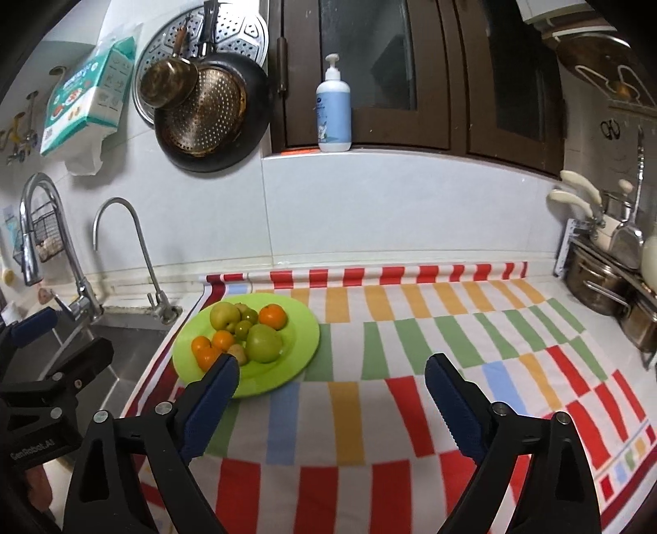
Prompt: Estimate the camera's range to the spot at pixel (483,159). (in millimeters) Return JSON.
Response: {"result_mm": 439}

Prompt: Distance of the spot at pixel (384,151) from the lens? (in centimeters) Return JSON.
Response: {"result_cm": 41.3}

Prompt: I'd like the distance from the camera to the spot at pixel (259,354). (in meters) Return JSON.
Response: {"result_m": 0.296}

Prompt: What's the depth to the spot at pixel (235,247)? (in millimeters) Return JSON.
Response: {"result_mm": 467}

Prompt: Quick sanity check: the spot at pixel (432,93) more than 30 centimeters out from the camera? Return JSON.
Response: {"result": true}

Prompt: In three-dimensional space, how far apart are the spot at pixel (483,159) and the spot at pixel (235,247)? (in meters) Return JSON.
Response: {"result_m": 0.563}

